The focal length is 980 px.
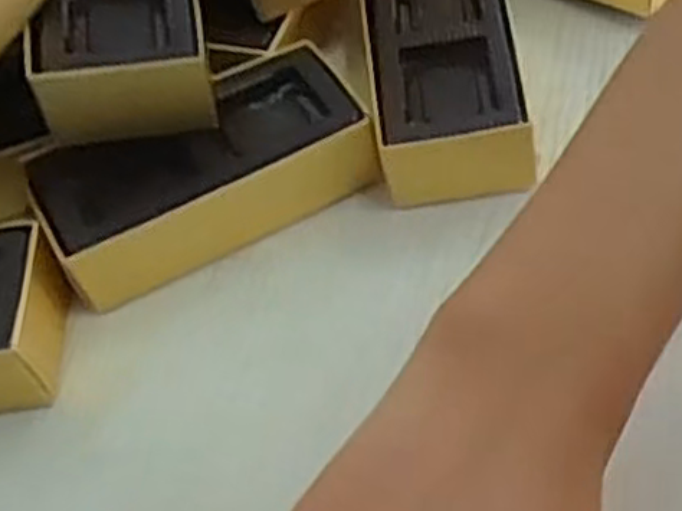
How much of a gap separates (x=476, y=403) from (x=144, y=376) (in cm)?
17.7

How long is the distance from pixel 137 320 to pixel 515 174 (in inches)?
5.66

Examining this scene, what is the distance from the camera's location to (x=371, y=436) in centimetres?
20.3

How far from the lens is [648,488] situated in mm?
277

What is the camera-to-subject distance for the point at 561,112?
394mm

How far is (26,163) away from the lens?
37.0 cm

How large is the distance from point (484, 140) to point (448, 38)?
0.181ft

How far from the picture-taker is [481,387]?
200mm

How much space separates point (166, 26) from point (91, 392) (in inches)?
5.15

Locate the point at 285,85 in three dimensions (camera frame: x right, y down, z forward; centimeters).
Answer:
(-1.9, -6.3, 38.2)

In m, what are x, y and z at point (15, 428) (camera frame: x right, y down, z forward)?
(-0.104, 0.057, 0.340)

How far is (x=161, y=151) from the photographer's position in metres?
0.368

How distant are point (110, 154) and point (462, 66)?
131 millimetres

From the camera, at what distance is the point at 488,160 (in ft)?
1.152

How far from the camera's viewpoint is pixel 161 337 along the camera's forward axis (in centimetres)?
35.6

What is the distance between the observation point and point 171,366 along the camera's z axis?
349mm

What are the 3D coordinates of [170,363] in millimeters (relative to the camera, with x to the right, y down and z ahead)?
(-57, 38, 350)

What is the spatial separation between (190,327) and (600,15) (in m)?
0.218
